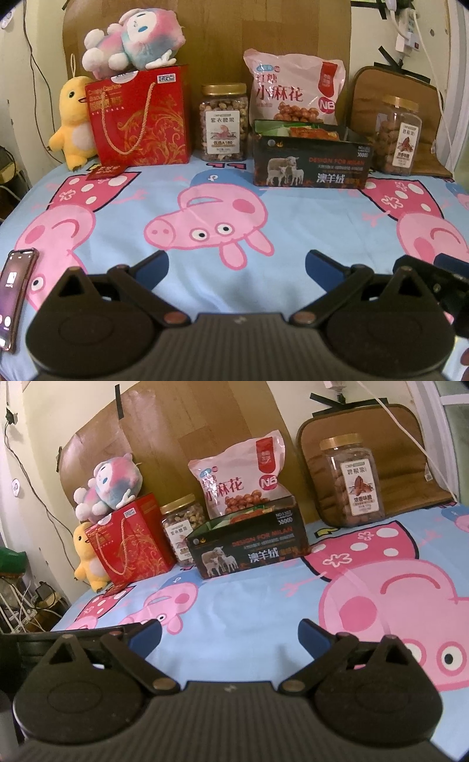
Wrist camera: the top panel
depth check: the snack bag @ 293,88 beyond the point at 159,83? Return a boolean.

true

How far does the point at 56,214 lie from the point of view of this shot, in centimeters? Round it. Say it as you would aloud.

twenty-eight centimetres

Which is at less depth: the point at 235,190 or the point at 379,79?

the point at 235,190

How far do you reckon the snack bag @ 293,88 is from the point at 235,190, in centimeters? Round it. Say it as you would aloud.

twenty-five centimetres

